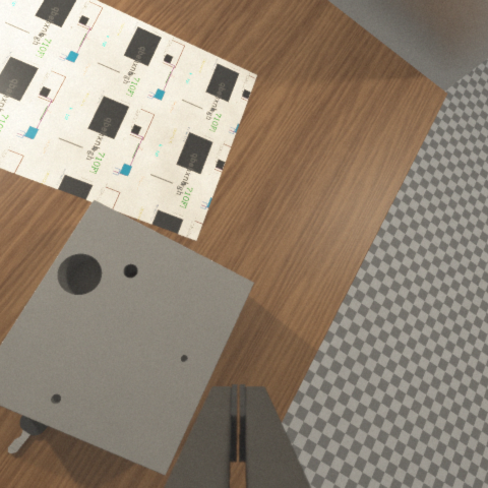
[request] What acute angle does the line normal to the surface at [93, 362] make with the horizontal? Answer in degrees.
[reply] 90 degrees
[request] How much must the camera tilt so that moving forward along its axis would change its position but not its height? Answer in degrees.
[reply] 73 degrees
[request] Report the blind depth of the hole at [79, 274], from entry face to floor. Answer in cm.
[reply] 3.9 cm
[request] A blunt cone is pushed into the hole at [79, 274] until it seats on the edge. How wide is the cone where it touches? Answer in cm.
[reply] 3.2 cm
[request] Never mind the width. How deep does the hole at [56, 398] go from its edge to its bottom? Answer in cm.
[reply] 0.6 cm
